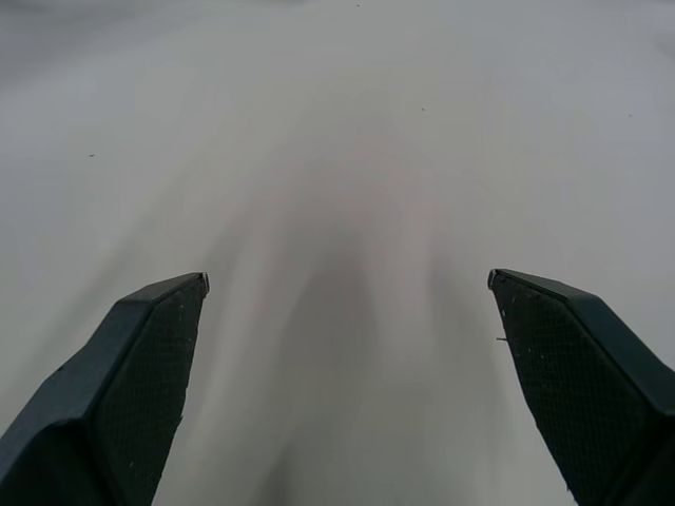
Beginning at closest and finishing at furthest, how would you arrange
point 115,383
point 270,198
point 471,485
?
1. point 115,383
2. point 471,485
3. point 270,198

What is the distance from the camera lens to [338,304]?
146 mm

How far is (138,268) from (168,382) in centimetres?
8.4

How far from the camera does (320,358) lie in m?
0.131

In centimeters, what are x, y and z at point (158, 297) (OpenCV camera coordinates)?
(-3.2, 0.9, 7.7)

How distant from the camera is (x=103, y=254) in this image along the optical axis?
15.2 cm

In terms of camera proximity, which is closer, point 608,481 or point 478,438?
point 608,481

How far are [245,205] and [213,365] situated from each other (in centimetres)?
7.4

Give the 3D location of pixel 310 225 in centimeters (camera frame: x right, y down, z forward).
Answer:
(-0.8, -1.1, 17.1)

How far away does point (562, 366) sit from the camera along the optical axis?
7.2cm

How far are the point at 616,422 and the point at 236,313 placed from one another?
108mm

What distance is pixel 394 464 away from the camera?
0.109 m

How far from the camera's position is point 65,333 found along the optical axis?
12.9 cm

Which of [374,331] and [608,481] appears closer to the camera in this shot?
[608,481]

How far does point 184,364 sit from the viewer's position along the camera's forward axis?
0.085 m

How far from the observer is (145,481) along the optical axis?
6.6 centimetres

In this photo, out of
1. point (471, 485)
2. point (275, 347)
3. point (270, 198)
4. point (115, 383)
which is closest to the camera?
point (115, 383)

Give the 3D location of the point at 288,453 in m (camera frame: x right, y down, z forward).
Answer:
(-0.011, 0.054, 0.110)

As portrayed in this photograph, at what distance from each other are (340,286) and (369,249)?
23mm

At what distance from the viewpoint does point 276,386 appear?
0.124 metres

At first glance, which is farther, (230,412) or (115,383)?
(230,412)

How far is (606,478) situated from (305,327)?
0.301 feet

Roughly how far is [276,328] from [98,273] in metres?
0.067
